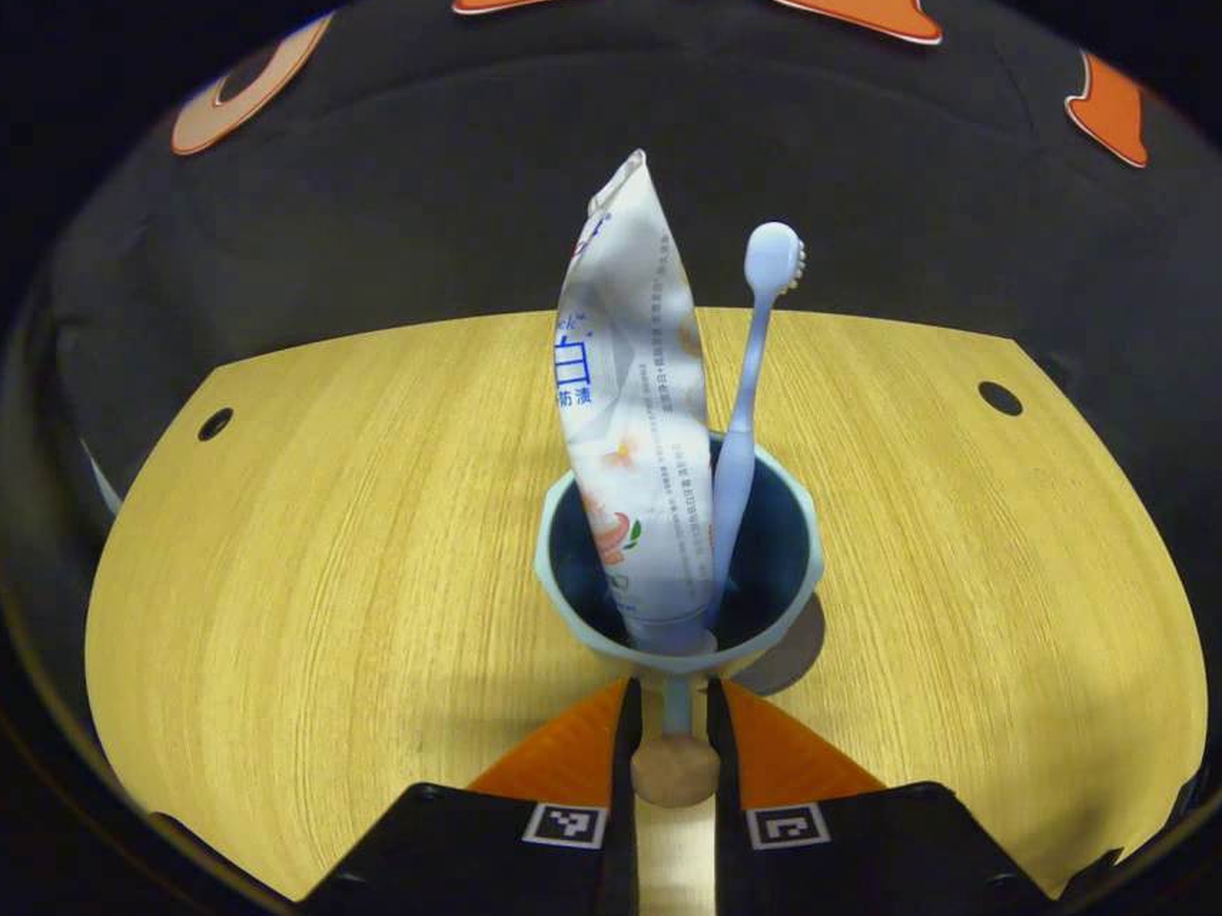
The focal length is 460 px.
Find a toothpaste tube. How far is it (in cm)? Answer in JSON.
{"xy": [626, 332], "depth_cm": 9.1}
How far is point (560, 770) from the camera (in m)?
0.082
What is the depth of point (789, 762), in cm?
8.5
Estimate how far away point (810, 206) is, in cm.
34.8
